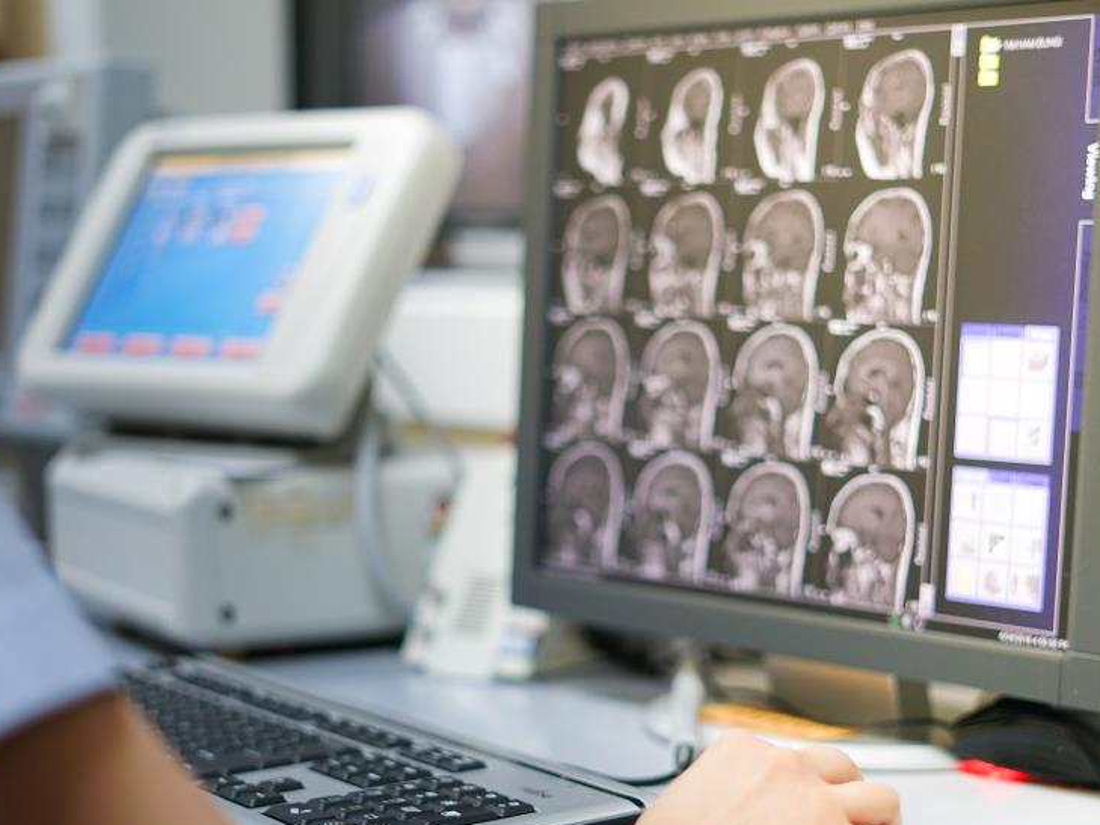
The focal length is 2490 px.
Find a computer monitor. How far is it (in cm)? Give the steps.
Position in the image: (242, 269)
Endpoints: (36, 386), (453, 145)
Size in pixels = √((453 - 36)² + (386 - 145)²) = 482 px
Real size ≈ 34.4 cm
Distance = focal length · real size / size in pixels = 2490 · 34.4 / 482 = 177.7 cm
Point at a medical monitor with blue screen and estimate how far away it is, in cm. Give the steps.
Position in the image: (208, 255)
Endpoints: (88, 355), (344, 147)
Size in pixels = √((344 - 88)² + (355 - 147)²) = 330 px
Real size ≈ 24.1 cm
Distance = focal length · real size / size in pixels = 2490 · 24.1 / 330 = 181.8 cm
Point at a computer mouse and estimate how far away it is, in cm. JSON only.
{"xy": [1066, 745], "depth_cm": 139.1}
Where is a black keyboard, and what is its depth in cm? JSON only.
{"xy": [325, 756], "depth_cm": 135.6}
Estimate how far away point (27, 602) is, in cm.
99.5
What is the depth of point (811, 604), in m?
1.47
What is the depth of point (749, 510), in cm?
150.1
